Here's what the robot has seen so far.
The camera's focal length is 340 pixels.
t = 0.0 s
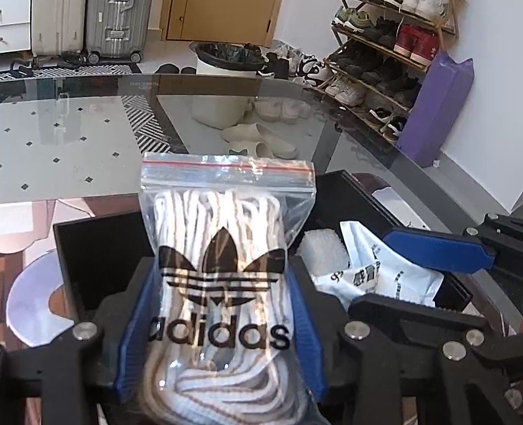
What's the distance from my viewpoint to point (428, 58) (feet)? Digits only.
4.5
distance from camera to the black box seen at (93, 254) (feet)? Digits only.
0.5
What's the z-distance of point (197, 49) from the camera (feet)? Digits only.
4.0
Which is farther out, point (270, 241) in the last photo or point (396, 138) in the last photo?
point (396, 138) in the last photo
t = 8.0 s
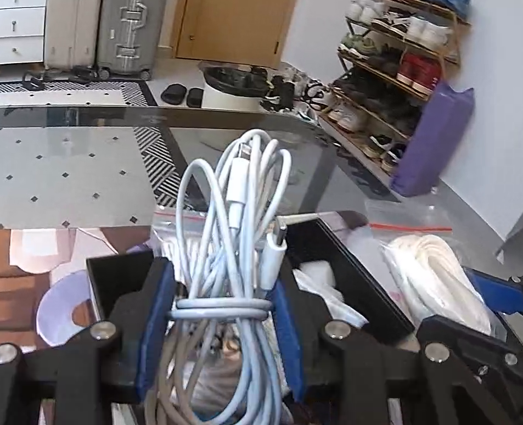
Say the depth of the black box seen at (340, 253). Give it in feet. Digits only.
0.8
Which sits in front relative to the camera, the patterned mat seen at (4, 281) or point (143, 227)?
patterned mat seen at (4, 281)
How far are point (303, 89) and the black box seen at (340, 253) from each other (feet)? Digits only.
7.0
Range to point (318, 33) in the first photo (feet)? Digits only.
7.1
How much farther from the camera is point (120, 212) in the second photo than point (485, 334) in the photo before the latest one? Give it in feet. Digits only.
0.9
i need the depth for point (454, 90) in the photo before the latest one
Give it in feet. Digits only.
4.4
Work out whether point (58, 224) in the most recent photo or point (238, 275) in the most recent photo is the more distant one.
point (58, 224) in the most recent photo
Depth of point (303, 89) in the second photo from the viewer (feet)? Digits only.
7.2
